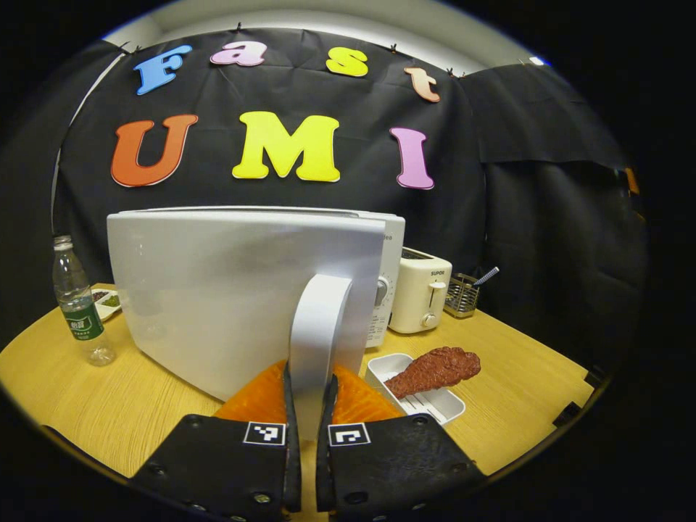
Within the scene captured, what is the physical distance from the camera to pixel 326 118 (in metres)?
0.652

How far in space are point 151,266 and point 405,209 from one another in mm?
774

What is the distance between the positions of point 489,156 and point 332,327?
1.117 metres

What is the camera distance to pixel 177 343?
15.8cm

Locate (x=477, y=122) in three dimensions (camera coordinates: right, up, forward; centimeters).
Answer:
(66.1, 74.2, 78.9)

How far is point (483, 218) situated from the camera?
907 mm

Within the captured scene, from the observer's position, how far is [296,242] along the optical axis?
111 millimetres

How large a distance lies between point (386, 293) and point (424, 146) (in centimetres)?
75.0

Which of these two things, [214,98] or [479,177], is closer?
[214,98]

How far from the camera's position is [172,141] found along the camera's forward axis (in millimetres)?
471

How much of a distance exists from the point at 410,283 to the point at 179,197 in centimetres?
66.6

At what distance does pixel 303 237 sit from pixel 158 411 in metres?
0.284

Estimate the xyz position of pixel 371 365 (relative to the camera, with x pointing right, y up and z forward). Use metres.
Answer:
(0.036, -0.155, 0.276)

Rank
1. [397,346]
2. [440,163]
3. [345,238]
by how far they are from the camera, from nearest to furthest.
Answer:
[345,238] → [397,346] → [440,163]

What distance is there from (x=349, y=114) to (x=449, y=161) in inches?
17.65

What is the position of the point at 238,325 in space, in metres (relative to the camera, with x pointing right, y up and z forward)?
(-0.067, -0.046, 0.127)

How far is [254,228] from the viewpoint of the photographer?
0.112m

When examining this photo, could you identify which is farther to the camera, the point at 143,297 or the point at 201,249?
the point at 143,297

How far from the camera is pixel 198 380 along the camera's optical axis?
170 mm

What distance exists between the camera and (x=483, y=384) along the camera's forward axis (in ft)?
0.874

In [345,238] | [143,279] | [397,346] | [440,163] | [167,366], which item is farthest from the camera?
[440,163]

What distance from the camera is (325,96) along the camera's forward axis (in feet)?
2.068

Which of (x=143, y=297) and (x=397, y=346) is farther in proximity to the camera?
(x=397, y=346)
